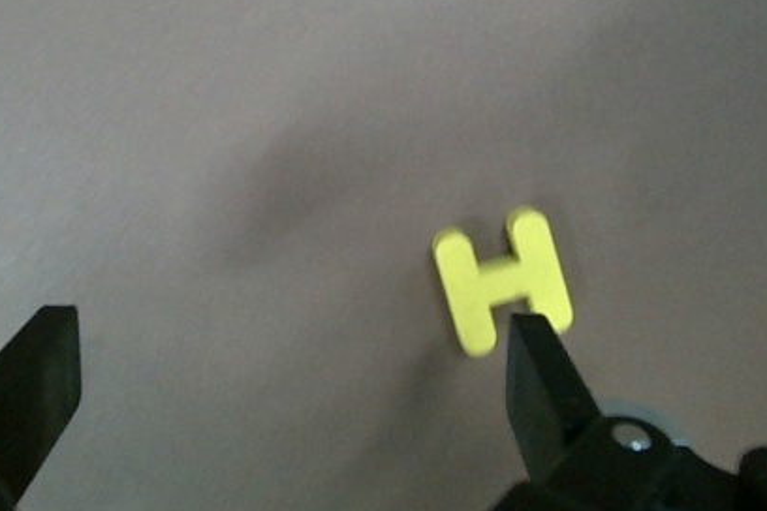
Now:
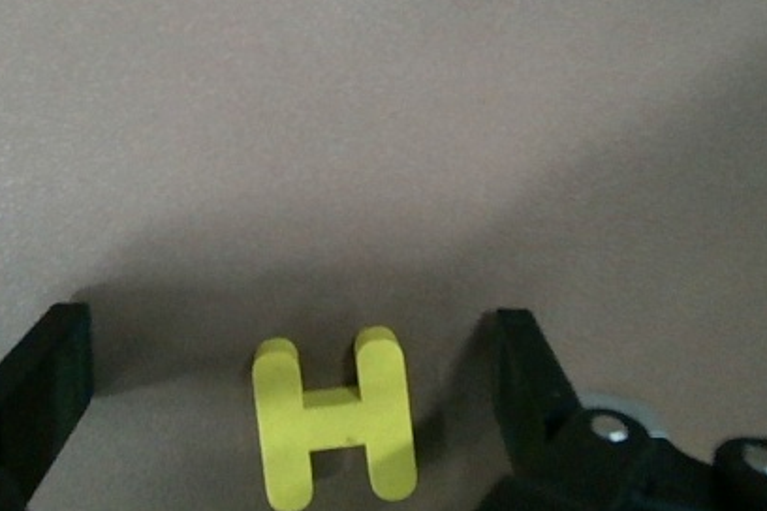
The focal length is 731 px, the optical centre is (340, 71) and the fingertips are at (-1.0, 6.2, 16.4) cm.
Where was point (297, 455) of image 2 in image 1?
[480, 310]
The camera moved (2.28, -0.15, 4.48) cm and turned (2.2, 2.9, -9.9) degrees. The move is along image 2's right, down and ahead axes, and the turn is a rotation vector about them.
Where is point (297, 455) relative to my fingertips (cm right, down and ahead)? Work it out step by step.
Match in image 1: (480, 310)
Lens distortion: small
Corrected for the turn = (480, 310) rotated by (-2.2, -2.9, 9.9) degrees = (398, 357)
Parallax in x = 398 - 297 = 101 px
Pixels from centre = 398 - 340 = 58 px
Depth = (focal length × move right - pixels from centre × move ahead) / parallax = (731 × 2.28 - 58 × 4.48) / 101 = (1666.68 - 259.84) / 101 = 1406.84 / 101 = 13.9 cm
Right of the camera = (x - centre x) × depth / focal length = (297 - 340) × 13.9 / 731 = -0.8 cm
Down from the camera = (y - centre y) × depth / focal length = (455 - 71) × 13.9 / 731 = 7.3 cm
From the fingertips = (right, down, depth) - fingertips = (-0.8, 7.3, 13.9) - (-1.0, 6.2, 16.4) = (0.2, 1.1, -2.5) cm
Would closing now pinch that exact spot? maybe
